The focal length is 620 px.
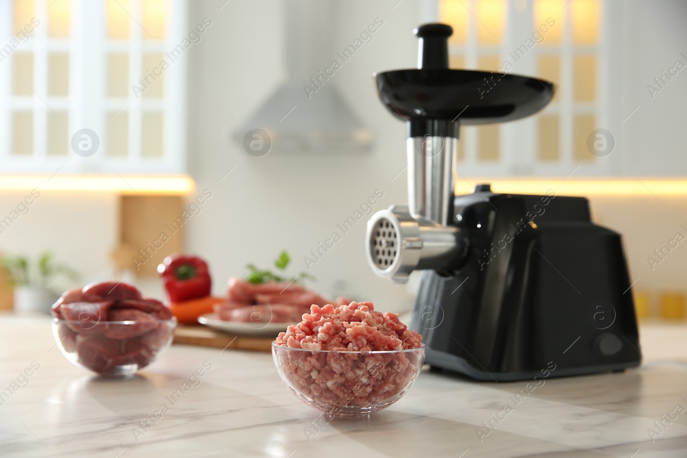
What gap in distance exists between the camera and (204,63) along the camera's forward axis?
9.34ft

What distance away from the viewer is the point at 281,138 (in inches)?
105

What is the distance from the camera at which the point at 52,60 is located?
256 centimetres

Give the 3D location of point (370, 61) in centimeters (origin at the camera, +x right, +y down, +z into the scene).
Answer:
(12, -77, 283)

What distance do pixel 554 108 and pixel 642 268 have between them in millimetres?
822

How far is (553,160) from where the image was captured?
93.4 inches

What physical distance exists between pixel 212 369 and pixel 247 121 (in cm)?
182

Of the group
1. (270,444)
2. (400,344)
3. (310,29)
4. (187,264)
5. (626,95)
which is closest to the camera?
(270,444)

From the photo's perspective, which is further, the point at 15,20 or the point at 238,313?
the point at 15,20

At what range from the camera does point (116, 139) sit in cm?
253

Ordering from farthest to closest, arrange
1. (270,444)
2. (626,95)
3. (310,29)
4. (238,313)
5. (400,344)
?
(310,29), (626,95), (238,313), (400,344), (270,444)

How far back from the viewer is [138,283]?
282 cm

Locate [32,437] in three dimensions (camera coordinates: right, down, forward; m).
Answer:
(-0.27, 0.18, 0.54)

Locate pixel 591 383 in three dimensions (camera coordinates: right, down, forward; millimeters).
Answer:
(334, 207, 828)

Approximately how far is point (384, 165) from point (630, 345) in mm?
1964

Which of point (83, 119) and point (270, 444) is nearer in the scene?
point (270, 444)

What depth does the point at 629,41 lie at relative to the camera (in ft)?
7.56

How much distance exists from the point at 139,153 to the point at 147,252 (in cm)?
52

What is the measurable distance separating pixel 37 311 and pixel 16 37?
1149mm

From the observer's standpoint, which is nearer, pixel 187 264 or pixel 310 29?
pixel 187 264

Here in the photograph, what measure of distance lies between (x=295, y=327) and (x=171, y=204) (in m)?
2.32

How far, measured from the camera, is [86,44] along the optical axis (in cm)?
251

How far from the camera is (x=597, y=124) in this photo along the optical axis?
2.34 meters
